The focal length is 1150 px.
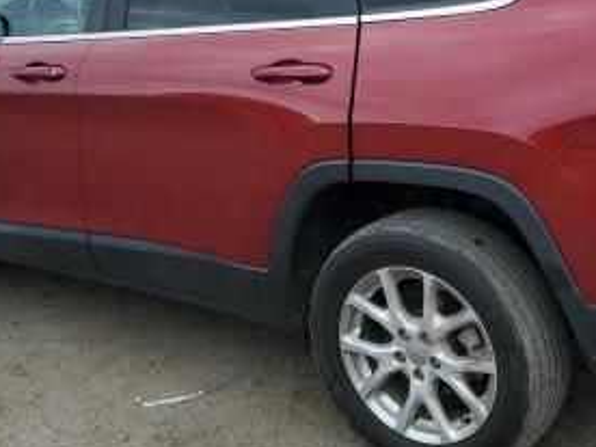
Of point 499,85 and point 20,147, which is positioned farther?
point 20,147

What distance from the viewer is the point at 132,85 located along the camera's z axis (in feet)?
12.1

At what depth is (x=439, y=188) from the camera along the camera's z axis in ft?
10.5

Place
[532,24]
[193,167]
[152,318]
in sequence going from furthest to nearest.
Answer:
[152,318] → [193,167] → [532,24]

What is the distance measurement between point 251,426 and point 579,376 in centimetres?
115

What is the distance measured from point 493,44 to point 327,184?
2.13 ft

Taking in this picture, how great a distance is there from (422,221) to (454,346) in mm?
368

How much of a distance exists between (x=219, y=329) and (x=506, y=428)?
1641mm

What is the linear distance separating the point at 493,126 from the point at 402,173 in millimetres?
317

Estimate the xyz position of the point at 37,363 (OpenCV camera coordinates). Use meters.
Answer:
(-0.96, 0.51, 4.30)

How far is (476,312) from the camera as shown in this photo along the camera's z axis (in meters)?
3.05

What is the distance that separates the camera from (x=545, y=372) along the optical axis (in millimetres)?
3038

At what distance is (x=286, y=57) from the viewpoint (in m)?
3.31

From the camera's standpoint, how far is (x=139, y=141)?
3727 mm

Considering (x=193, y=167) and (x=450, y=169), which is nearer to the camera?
(x=450, y=169)

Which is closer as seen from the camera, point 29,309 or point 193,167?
point 193,167

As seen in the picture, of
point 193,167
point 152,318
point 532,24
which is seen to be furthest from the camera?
point 152,318

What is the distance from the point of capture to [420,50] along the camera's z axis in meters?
3.05

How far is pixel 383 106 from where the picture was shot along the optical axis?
3092 mm

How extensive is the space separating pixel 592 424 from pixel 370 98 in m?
1.31

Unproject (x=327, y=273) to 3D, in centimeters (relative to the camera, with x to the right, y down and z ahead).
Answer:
(8, 14, 333)

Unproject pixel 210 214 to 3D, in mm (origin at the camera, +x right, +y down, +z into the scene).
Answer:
(-274, -29, 3617)

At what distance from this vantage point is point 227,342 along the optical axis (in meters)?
4.37
